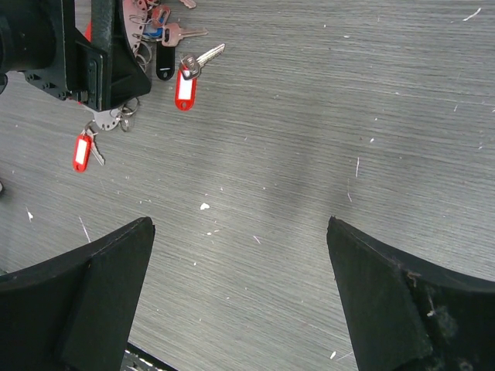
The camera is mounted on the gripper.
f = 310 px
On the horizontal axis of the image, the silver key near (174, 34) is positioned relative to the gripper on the left.
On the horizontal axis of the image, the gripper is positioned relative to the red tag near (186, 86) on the right.
